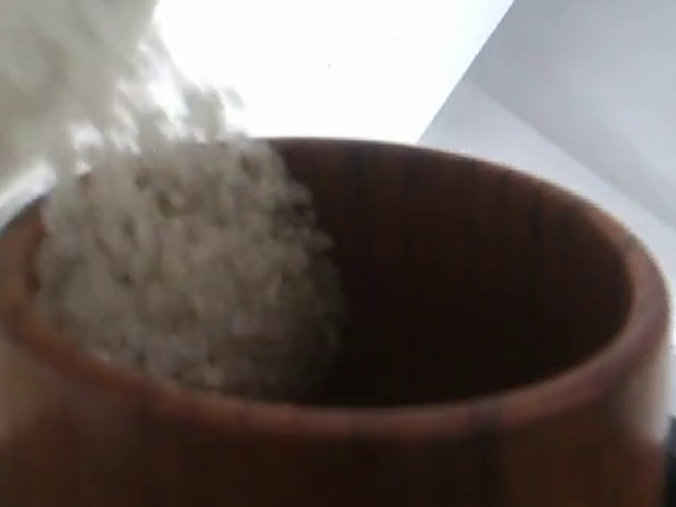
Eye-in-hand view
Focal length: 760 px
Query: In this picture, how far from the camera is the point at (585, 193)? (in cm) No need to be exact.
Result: It's roughly 52 cm from the lens.
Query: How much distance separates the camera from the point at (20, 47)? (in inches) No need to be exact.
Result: Around 5 in.
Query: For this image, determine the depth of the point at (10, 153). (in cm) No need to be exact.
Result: Maybe 14 cm.
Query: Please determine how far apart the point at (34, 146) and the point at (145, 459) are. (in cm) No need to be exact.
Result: ~9 cm
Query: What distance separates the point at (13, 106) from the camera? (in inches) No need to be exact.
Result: Depth: 5 in.
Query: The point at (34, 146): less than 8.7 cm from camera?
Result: no
